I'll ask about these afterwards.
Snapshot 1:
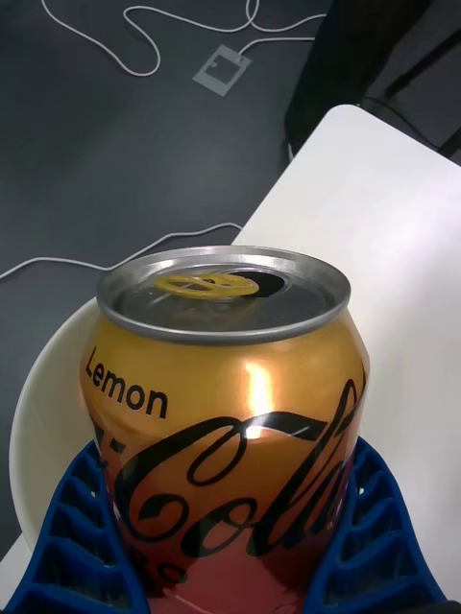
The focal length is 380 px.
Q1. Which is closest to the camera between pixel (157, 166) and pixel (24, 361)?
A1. Pixel (24, 361), I think.

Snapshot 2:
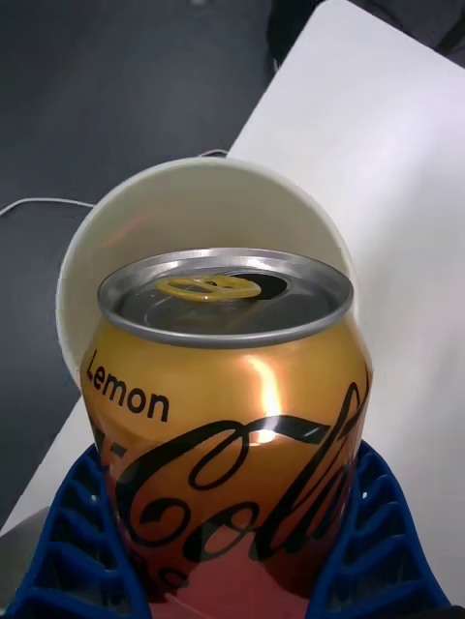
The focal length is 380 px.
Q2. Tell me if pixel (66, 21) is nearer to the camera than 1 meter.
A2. no

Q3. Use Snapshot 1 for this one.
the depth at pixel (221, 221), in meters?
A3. Looks like 1.36 meters.

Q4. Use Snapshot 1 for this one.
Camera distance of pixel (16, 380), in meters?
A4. Estimated at 1.18 meters.

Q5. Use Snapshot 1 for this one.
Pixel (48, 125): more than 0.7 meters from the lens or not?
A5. yes

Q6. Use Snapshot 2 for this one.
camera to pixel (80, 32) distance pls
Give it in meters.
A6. Approximately 1.34 meters.

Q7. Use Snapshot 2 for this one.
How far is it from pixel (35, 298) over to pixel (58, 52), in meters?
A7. I get 0.88 meters.

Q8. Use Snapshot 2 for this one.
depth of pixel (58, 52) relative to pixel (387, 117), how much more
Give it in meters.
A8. Pixel (58, 52) is farther by 0.77 meters.

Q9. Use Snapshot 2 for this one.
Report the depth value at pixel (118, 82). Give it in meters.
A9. Approximately 1.33 meters.

